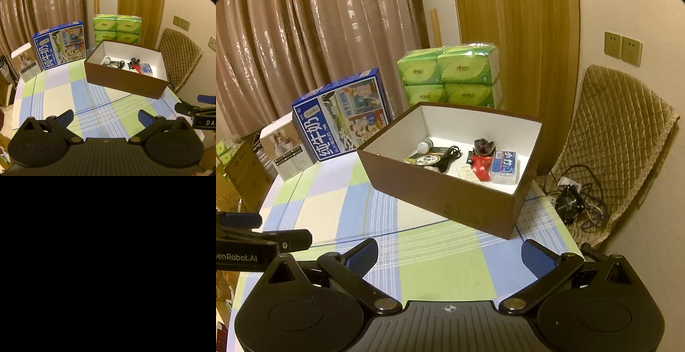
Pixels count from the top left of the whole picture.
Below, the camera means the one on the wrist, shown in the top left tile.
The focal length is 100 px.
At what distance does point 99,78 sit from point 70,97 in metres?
0.152

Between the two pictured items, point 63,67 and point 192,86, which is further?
point 192,86

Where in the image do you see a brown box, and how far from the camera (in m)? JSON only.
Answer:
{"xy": [121, 80], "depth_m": 0.401}

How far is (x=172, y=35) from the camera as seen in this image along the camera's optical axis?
66.9cm

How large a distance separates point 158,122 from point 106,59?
0.506m

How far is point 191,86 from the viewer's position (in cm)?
69.1

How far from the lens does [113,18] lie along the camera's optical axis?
45.5cm

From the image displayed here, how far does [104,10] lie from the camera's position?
28.64 inches

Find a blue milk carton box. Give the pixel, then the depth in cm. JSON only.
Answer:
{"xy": [61, 44], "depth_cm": 48.4}

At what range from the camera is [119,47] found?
1.827 ft

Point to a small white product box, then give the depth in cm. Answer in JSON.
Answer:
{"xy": [26, 62], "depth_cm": 41.9}

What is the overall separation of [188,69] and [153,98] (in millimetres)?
547

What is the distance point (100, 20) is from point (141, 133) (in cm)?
57.4

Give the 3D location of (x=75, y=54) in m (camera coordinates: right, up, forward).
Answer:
(-0.184, 0.191, 0.574)

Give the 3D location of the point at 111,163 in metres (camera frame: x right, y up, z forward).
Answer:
(0.003, -0.040, 0.040)

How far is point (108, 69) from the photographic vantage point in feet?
1.247

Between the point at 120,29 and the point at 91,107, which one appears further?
the point at 120,29

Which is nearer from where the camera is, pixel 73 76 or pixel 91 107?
pixel 91 107

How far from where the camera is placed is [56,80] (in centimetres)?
49.3

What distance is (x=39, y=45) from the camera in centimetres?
42.3
